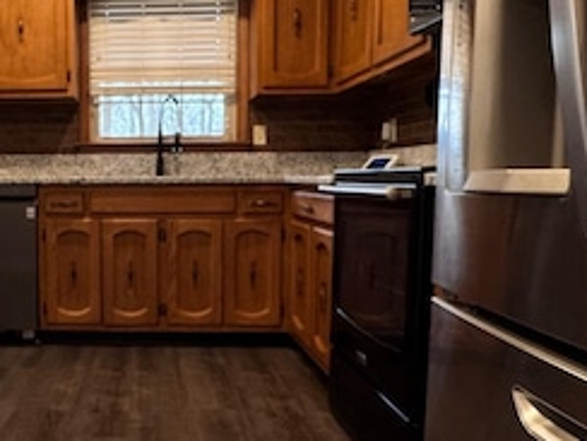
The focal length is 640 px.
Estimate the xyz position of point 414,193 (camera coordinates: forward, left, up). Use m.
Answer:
(1.91, -0.30, 0.07)

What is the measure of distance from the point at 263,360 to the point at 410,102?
4.72ft

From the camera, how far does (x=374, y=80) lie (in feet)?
10.6

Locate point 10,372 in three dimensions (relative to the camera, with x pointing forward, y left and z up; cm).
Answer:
(271, 128, -70)

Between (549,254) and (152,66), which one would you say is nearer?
(549,254)

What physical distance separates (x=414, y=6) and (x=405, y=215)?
957 millimetres

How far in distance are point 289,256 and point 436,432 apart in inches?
88.7

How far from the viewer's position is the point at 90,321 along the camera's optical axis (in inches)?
128

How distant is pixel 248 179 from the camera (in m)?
3.38

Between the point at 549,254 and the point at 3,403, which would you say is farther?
the point at 3,403

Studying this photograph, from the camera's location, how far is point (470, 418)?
100 cm

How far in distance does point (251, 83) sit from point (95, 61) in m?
0.94

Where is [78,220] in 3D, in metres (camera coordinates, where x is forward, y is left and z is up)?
(3.21, 1.12, 0.00)

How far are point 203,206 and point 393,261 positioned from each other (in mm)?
1544

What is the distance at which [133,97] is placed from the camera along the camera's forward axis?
150 inches

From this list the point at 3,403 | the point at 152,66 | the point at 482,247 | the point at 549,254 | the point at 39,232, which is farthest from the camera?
the point at 152,66

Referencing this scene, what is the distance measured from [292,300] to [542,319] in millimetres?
2523

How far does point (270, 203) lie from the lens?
11.2 feet

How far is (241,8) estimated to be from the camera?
12.7 ft

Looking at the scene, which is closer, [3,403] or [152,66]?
[3,403]

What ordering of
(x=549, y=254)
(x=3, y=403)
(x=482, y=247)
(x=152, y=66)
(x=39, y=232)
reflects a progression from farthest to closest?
1. (x=152, y=66)
2. (x=39, y=232)
3. (x=3, y=403)
4. (x=482, y=247)
5. (x=549, y=254)

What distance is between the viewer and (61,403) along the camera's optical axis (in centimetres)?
238

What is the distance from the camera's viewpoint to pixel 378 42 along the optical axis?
2.99 metres
